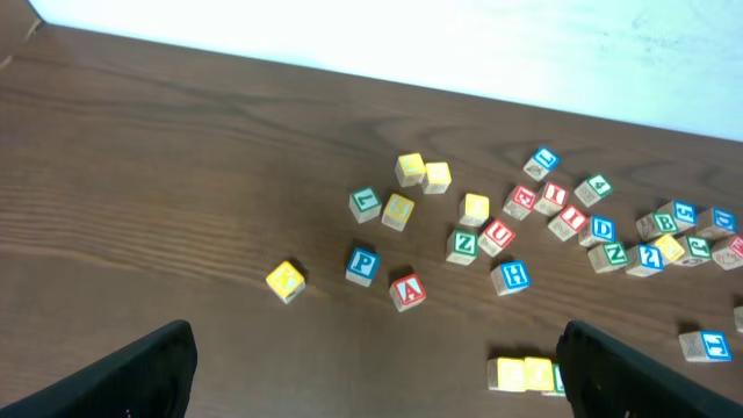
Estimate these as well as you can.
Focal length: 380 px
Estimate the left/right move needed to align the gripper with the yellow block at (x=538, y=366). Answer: 173 mm right
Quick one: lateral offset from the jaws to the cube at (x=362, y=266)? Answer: 13 mm left
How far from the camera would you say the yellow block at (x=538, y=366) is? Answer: 395 mm
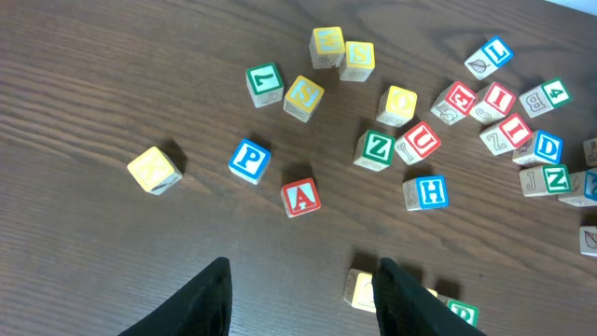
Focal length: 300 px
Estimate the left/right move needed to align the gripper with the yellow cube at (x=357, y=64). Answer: 59 mm right
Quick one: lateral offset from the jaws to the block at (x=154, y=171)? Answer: 128 mm left
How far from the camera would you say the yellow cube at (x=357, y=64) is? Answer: 311 mm
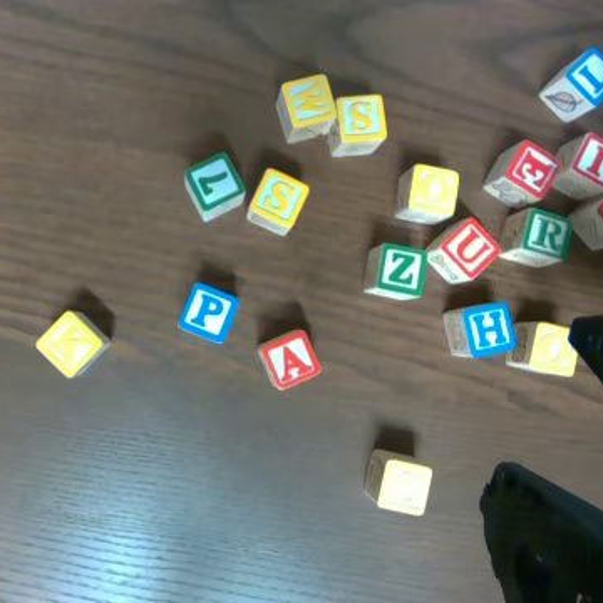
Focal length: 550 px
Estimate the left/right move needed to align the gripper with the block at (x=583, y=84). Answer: 234 mm right
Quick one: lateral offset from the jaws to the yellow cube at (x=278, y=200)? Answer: 32 mm right
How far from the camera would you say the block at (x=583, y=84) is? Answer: 355 mm
